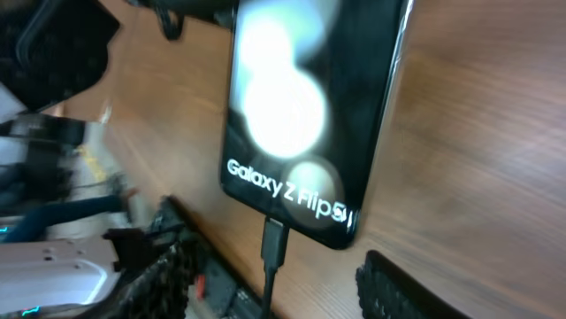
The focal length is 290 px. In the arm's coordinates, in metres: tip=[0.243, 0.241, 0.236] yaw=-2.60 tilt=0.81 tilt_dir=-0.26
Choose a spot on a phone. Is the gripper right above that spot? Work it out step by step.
Phone: at (317, 48)
Going straight down, the gripper lands at: (421, 217)
Error right in the picture: about 0.014 m, after correcting for the viewing angle (in raw pixels, the point is left of the landing spot)
Error up in the picture: about 0.071 m
Picture right, in the arm's axes = (cos(yaw), sin(yaw)) = (cos(-2.60), sin(-2.60)) = (-0.857, -0.516)
Picture up, in the arm's axes = (-sin(yaw), cos(yaw)) = (0.516, -0.857)
Move = error right * picture right + error up * picture up = 0.014 * (-0.857, -0.516) + 0.071 * (0.516, -0.857) = (0.025, -0.068) m
Target = tip + move = (0.243, 0.241) + (0.025, -0.068) = (0.268, 0.173) m
Length of the move = sqrt(0.025^2 + (-0.068)^2) = 0.072 m
Lined up (within 0.02 m)? 0.072 >= 0.02, so no
